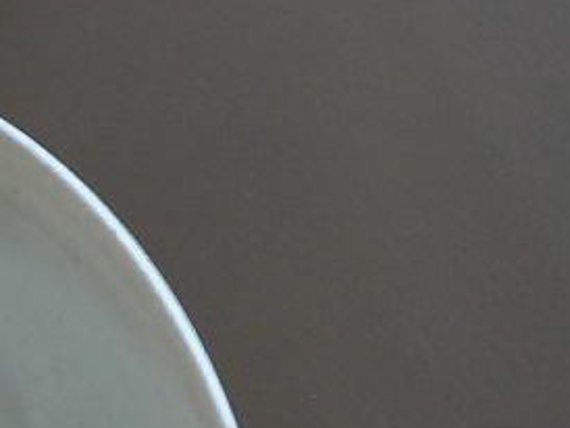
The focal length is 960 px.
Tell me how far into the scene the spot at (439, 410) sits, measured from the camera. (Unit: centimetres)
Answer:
Approximately 32.5cm.
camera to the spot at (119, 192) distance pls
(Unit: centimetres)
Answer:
Approximately 34.6cm.
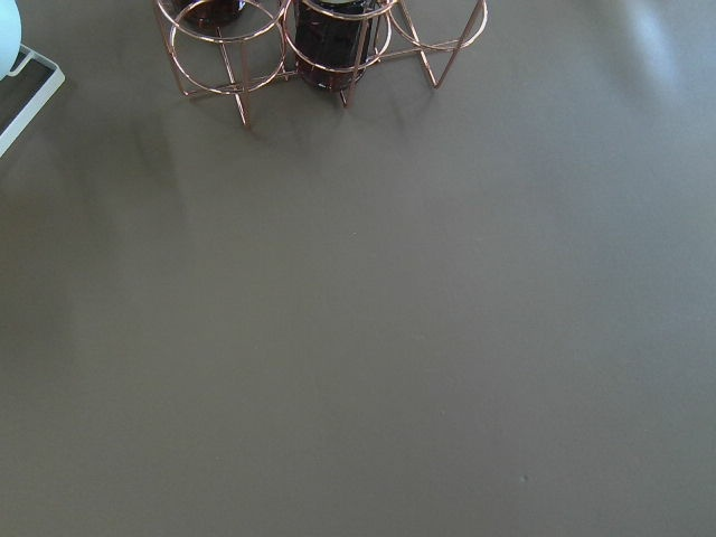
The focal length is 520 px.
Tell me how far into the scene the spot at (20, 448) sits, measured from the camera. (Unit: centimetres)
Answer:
Approximately 35.9cm.
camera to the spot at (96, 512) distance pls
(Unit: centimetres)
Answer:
Approximately 35.6cm.
